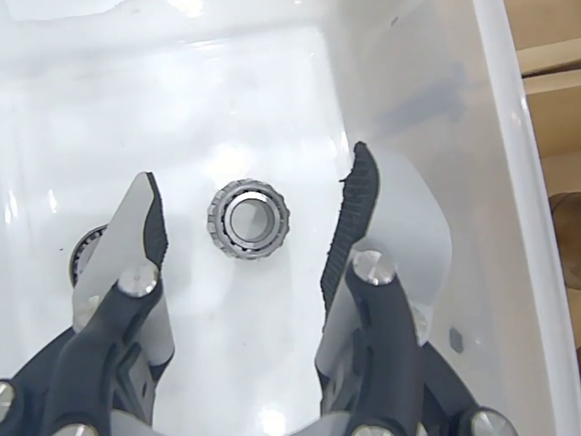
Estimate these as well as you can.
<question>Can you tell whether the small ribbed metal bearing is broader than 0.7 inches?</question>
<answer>Yes</answer>
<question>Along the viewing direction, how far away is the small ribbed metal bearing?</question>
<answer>About 7.5 inches</answer>
